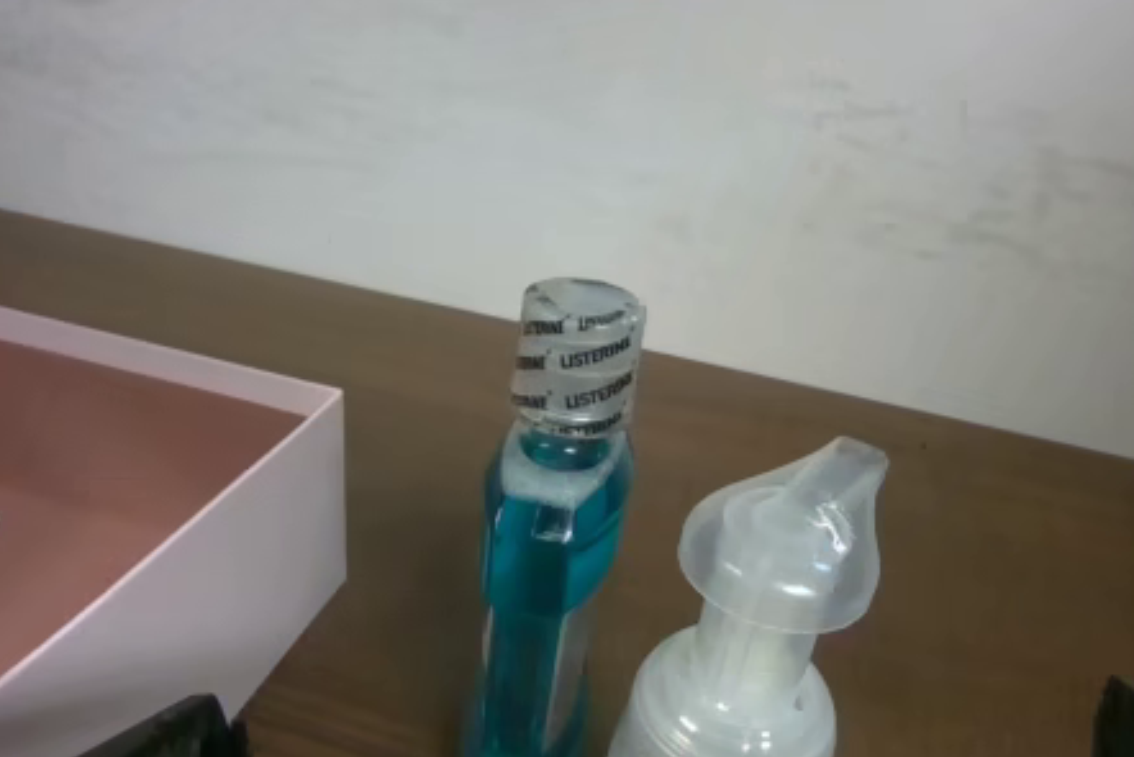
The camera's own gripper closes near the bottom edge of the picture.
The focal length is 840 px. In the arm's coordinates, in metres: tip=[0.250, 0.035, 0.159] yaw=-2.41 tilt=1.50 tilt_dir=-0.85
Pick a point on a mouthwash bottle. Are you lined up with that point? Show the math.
Mouthwash bottle: pixel (563, 468)
Going straight down, the gripper lands: below the image
Gap right in the image ≈ -0.013 m
Gap up in the image ≈ 0.113 m
Image right, in the arm's axes = (cos(yaw), sin(yaw)) = (cos(-2.41), sin(-2.41)) = (-0.744, -0.668)
Image up, in the arm's axes = (-sin(yaw), cos(yaw)) = (0.668, -0.744)
Move = gap right · image right + gap up · image up = -0.013 · (-0.744, -0.668) + 0.113 · (0.668, -0.744) = (0.085, -0.075) m
New position = tip + move = (0.250, 0.035) + (0.085, -0.075) = (0.335, -0.040) m
Distance to move = √(0.085² + (-0.075)²) = 0.113 m
Lined up (within 0.02 m)? 0.113 ≥ 0.02, so no
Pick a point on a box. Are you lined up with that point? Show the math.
Box: pixel (144, 455)
Going straight down, the gripper lands: below the image
Gap right in the image ≈ -0.189 m
Gap up in the image ≈ 0.233 m
Image right, in the arm's axes = (cos(yaw), sin(yaw)) = (cos(-2.41), sin(-2.41)) = (-0.744, -0.668)
Image up, in the arm's axes = (-sin(yaw), cos(yaw)) = (0.668, -0.744)
Move = gap right · image right + gap up · image up = -0.189 · (-0.744, -0.668) + 0.233 · (0.668, -0.744) = (0.296, -0.047) m
New position = tip + move = (0.250, 0.035) + (0.296, -0.047) = (0.546, -0.012) m
Distance to move = √(0.296² + (-0.047)²) = 0.300 m
Lined up (within 0.02 m)? 0.300 ≥ 0.02, so no
